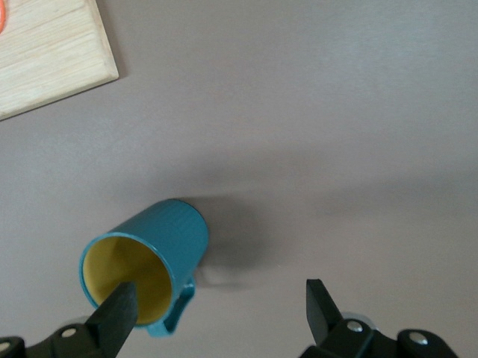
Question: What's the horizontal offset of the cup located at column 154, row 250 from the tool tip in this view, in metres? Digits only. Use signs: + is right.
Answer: -0.048

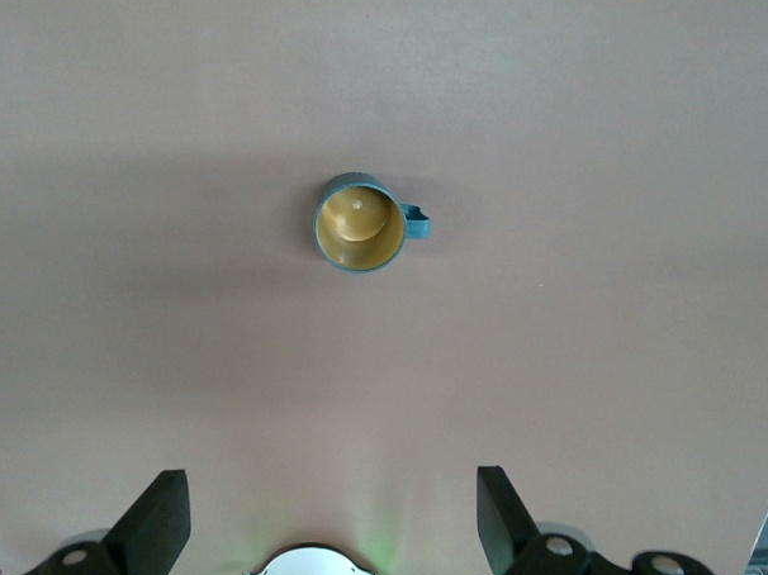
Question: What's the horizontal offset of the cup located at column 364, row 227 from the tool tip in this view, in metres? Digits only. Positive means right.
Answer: 0.013

